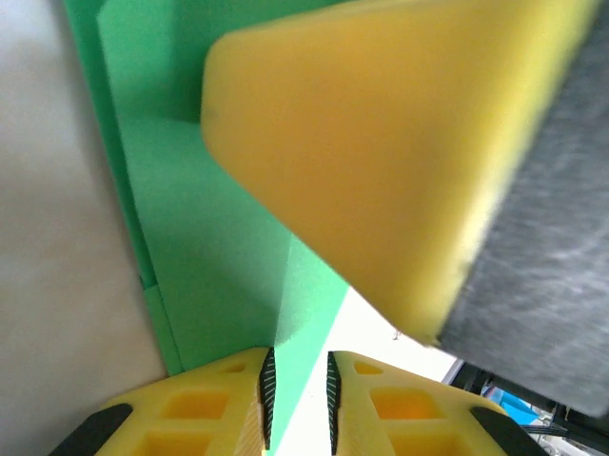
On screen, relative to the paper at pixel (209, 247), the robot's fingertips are lower.
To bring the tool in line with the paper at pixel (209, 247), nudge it left.
